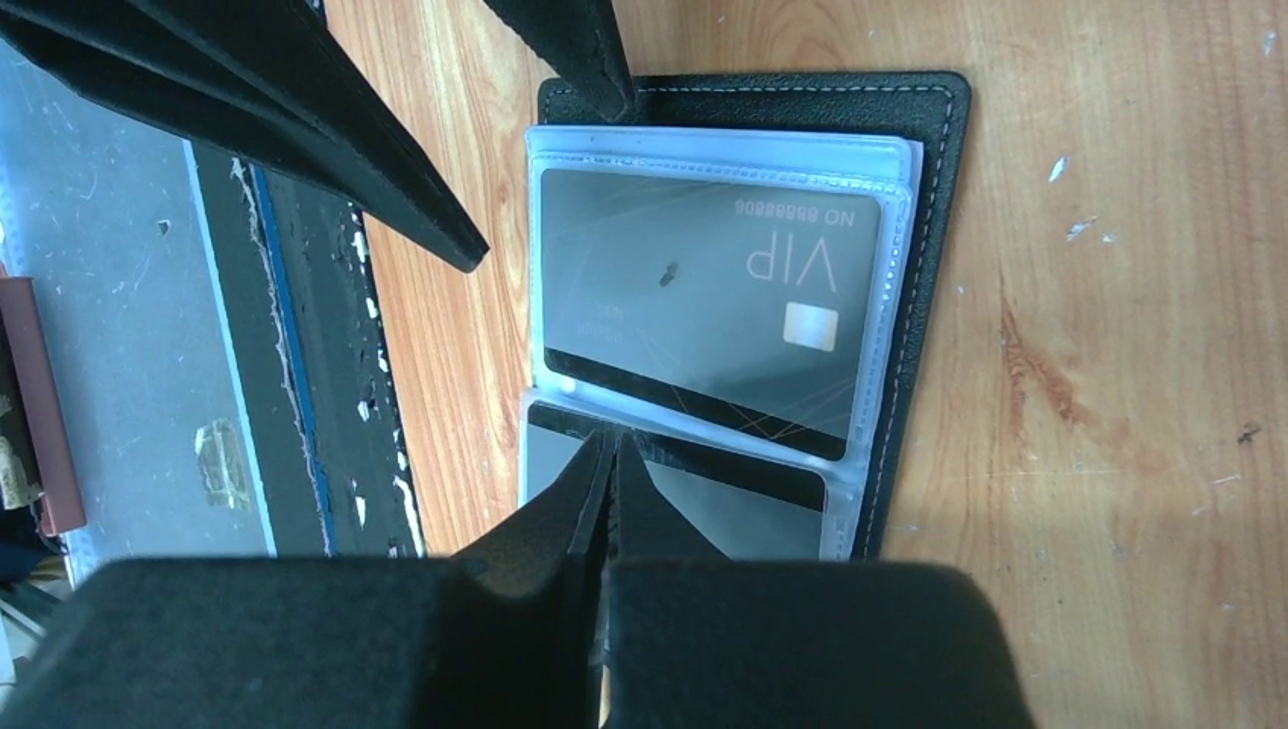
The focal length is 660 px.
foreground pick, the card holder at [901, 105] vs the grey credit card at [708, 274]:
the card holder
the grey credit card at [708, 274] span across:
5 cm
